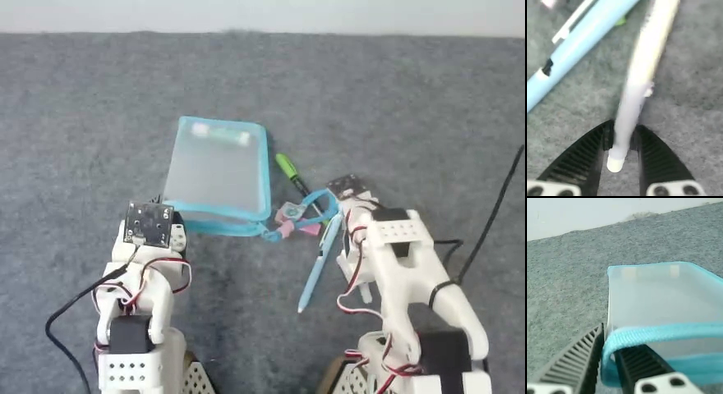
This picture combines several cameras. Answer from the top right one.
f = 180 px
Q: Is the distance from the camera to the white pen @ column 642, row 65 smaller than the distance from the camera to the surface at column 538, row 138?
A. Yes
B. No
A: A
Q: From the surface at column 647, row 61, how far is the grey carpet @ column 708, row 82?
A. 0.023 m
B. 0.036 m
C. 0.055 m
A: B
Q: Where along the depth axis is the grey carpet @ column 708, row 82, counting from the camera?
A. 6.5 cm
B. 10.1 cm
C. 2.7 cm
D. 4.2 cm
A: B
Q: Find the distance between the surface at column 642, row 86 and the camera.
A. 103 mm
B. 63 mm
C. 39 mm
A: A
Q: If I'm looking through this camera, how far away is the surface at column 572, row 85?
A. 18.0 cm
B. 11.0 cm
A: B
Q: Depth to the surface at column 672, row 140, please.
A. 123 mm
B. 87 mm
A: A
